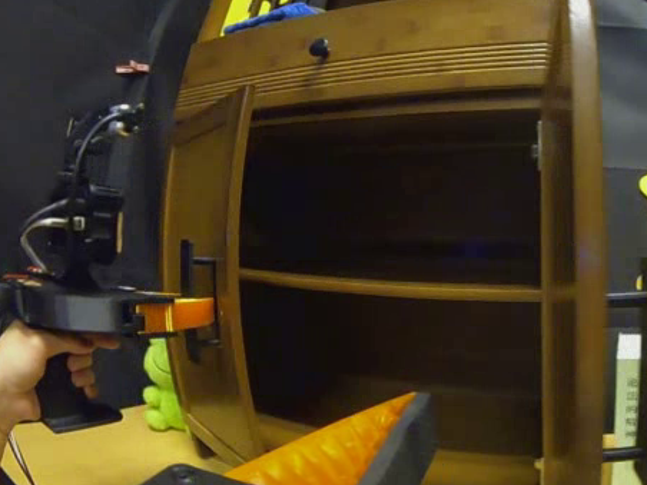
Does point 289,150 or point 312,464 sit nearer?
point 312,464

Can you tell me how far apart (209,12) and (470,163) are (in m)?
0.579

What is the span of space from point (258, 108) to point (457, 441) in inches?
24.55

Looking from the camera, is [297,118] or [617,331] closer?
[297,118]

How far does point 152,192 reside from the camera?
1265 mm

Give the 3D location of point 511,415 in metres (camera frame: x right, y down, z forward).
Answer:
(0.295, 0.356, 0.712)

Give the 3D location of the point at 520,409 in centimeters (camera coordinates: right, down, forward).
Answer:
(32.0, 35.5, 73.2)

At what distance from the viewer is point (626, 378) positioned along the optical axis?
0.439m

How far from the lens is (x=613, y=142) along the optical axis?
828 mm

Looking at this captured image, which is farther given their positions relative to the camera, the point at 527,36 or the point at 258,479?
the point at 527,36

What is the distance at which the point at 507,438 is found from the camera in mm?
628

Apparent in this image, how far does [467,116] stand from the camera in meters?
0.496

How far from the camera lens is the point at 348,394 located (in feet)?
2.859

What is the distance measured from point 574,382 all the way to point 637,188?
2.919 feet

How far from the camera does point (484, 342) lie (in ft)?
2.697

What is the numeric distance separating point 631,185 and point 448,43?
64.7 cm

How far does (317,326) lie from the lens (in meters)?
1.010

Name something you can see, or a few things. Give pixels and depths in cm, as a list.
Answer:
- wooden shoe cabinet (391,49): 50.3 cm
